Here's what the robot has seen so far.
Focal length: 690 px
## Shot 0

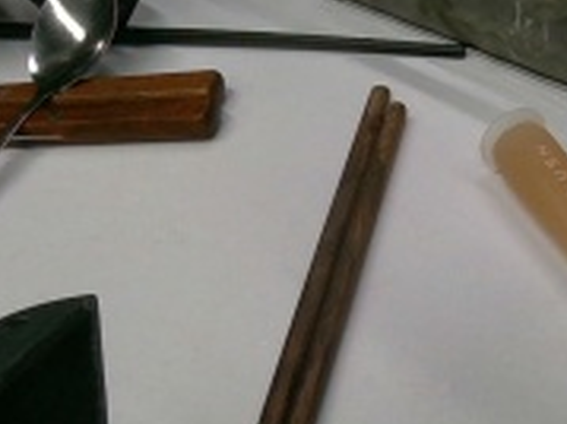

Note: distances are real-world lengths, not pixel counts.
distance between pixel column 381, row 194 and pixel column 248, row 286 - 50 mm
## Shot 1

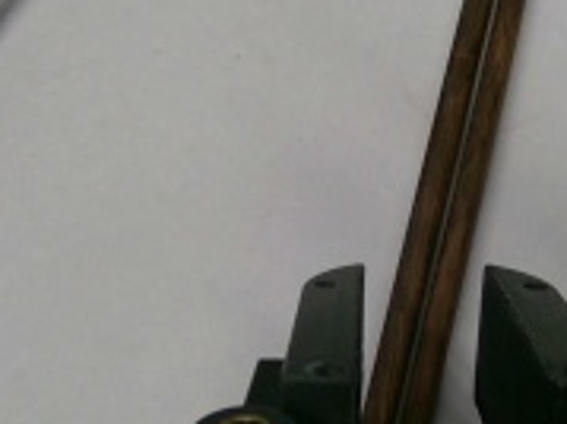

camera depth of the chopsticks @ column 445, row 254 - 128 mm
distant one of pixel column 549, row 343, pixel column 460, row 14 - Pixel column 460, row 14
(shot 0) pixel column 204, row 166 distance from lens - 239 mm
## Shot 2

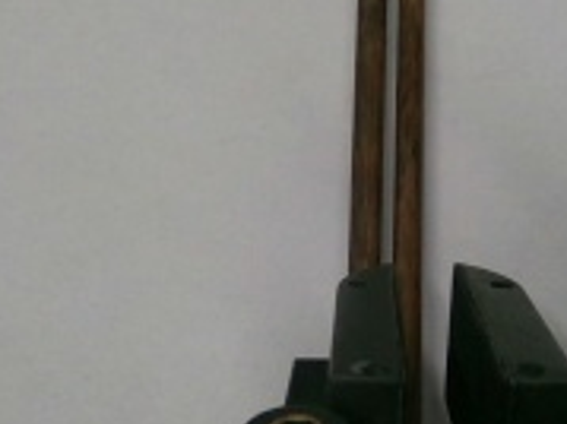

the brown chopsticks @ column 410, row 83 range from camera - 143 mm
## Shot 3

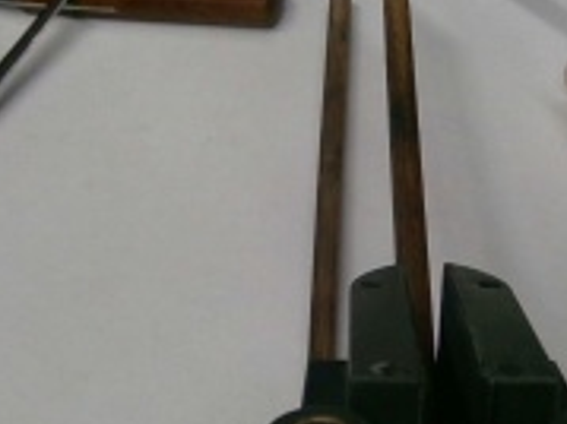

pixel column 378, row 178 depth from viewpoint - 183 mm
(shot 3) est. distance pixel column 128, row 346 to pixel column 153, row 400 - 16 mm
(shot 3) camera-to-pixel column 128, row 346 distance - 166 mm
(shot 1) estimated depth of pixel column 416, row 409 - 114 mm
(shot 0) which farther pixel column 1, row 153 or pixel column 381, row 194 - Pixel column 1, row 153
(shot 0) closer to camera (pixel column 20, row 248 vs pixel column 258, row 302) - Pixel column 258, row 302
